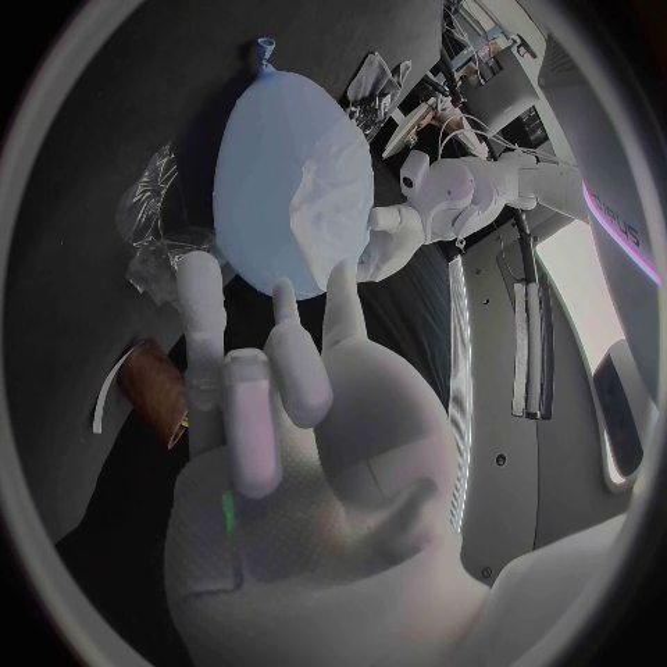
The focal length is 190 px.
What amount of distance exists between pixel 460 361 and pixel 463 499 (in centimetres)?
97.2

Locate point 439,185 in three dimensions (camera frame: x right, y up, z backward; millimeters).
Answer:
(166, 174, -215)

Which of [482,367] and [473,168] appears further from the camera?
[482,367]

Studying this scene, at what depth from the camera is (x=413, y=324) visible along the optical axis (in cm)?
132.3

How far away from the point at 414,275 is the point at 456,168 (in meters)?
1.510

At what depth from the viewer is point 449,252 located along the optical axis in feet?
8.250

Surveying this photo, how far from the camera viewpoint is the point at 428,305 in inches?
62.09

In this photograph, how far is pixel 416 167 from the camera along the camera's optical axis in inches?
8.23

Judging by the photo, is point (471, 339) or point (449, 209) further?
point (471, 339)

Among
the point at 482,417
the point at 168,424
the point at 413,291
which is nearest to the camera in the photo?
the point at 168,424

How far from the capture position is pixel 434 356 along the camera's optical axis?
4.551 ft

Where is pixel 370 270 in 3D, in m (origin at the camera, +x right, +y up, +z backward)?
(0.068, 0.080, -0.288)

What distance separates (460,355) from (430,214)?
171.8 centimetres

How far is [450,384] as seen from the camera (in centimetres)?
141.7

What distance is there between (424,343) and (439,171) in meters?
1.303

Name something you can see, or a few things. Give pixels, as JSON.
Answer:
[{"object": "balloon", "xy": [271, 168]}, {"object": "mask", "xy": [331, 229]}]

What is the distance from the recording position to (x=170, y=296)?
0.158 m

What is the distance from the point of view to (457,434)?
1099 millimetres
